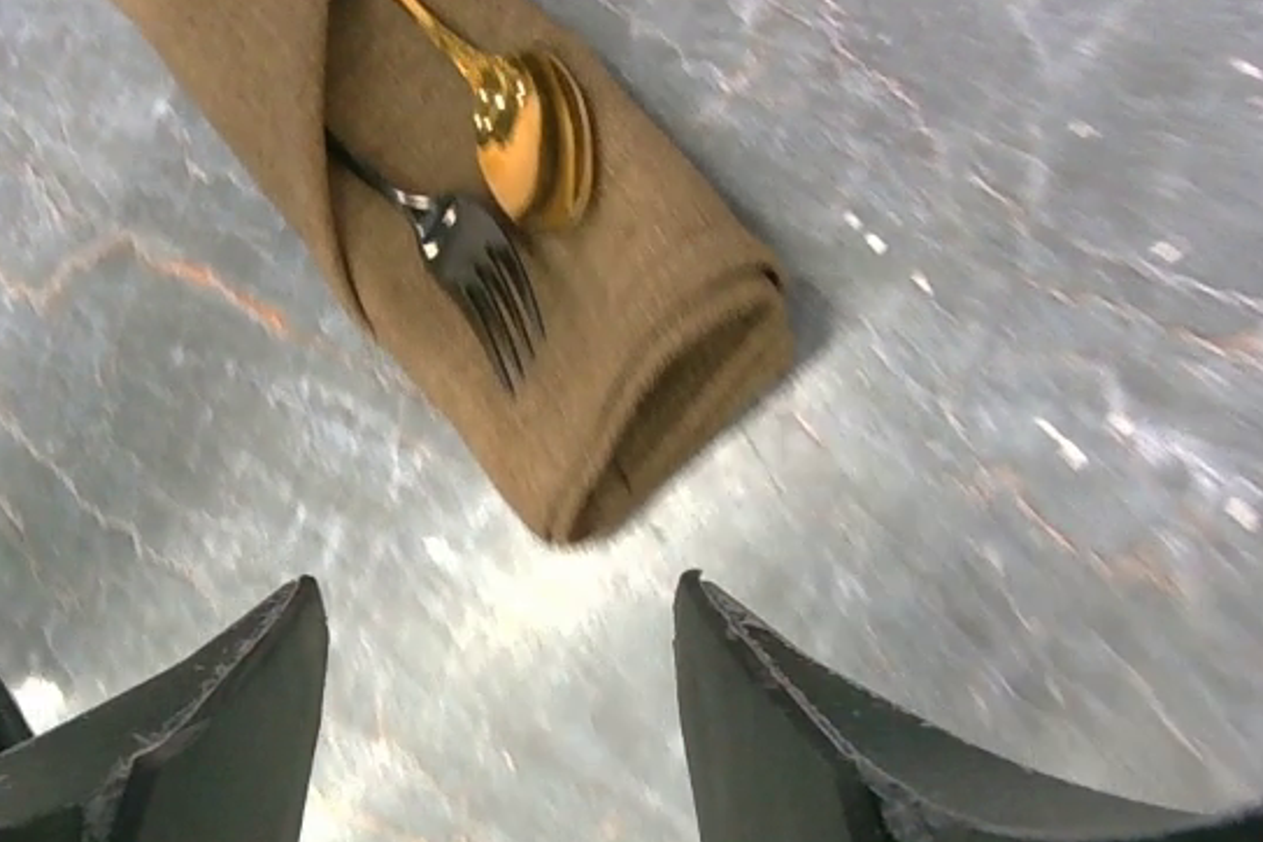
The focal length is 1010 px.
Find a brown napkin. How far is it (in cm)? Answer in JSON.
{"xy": [277, 31], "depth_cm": 26.0}
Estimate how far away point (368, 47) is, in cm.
25.8
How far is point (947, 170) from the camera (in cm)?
21.6
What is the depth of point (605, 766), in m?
0.25
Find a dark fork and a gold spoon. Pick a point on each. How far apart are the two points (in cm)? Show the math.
Dark fork: pixel (468, 252), depth ≈ 24.3 cm
Gold spoon: pixel (517, 136), depth ≈ 23.7 cm
Difference in the image plane ≈ 2.9 cm
Depth difference = 24.3 − 23.7 = 0.6 cm
Total distance = √(difference in the image plane² + depth difference²) = √(2.9² + 0.6²) = 3.0 cm
